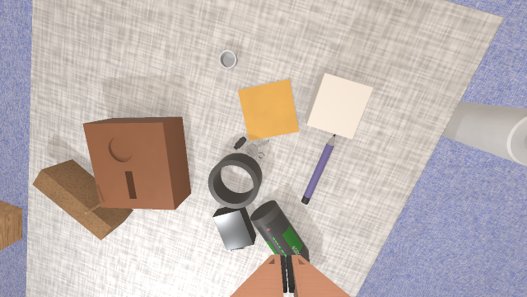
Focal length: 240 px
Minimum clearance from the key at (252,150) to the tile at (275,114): 0.5 centimetres
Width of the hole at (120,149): 4.7 centimetres
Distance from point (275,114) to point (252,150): 8.3 centimetres
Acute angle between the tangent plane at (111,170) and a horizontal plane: 0°
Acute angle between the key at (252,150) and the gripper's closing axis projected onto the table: 31°
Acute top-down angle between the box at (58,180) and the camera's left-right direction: 42°
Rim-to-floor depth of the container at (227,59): 1.4 centimetres
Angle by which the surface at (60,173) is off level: 90°
